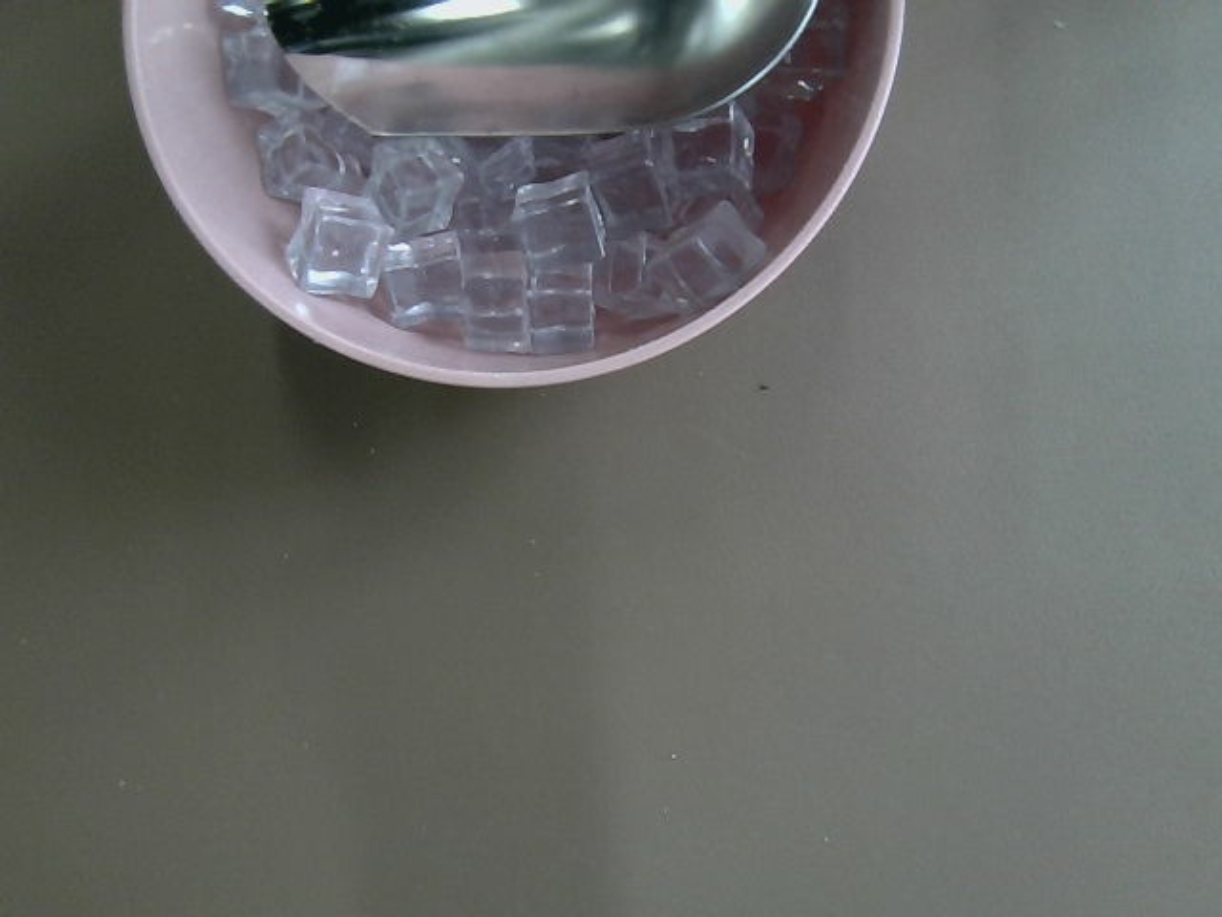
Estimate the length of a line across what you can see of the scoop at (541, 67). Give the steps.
Actual span ≈ 12.9 cm
Opposite edges: (294, 67), (770, 67)
Apparent span = 770 − 294 = 476 px
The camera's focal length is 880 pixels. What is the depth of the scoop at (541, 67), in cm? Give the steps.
Depth = focal length × actual span / apparent span = 880 × 12.9 / 476 = 23.8 cm
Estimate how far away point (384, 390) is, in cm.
32.2
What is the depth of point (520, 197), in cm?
26.3
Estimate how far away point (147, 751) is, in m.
0.32
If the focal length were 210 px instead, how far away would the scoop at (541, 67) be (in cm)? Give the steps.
Depth = focal length × actual span / apparent span = 210 × 12.9 / 476 = 5.7 cm
